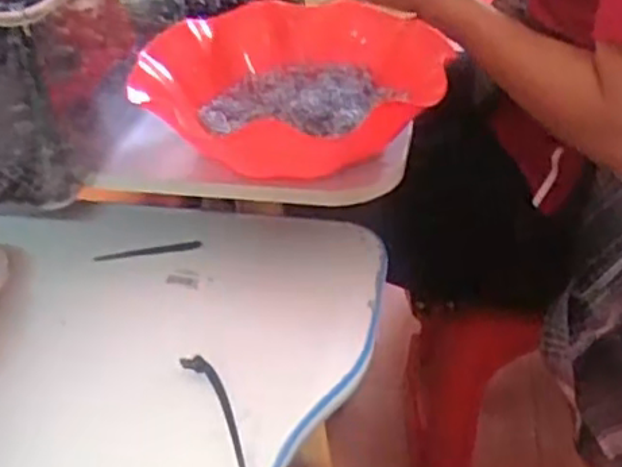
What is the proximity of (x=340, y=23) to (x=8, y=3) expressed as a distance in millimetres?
413

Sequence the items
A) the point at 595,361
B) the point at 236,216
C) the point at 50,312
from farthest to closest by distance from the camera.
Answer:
the point at 595,361 → the point at 236,216 → the point at 50,312

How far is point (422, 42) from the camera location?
59.0cm

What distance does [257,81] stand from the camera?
2.053 ft

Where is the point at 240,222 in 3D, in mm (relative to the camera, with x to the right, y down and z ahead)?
(-56, -9, 632)

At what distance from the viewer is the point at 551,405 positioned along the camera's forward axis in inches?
49.07

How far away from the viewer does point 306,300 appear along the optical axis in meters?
0.59

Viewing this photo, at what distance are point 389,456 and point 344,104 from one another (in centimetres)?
72.8

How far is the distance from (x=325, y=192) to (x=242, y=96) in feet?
0.42

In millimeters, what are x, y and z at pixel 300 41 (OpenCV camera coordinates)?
(-9, -163, 661)

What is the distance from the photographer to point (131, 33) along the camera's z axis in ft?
2.04

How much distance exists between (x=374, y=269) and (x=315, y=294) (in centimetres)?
5.0

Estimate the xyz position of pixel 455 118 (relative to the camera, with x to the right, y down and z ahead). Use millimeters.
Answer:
(145, -116, 784)

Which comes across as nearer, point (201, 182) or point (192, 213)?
point (201, 182)

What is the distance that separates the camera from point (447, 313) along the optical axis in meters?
0.91

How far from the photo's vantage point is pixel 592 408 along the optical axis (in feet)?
2.78

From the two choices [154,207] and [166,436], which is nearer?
[166,436]

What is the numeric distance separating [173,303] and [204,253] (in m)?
0.05

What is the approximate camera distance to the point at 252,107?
610 mm

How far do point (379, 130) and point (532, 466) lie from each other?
93.1cm

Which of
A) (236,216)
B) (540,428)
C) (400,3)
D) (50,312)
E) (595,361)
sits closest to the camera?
(50,312)

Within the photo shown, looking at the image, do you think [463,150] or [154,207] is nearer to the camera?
[154,207]

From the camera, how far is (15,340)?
0.52 meters
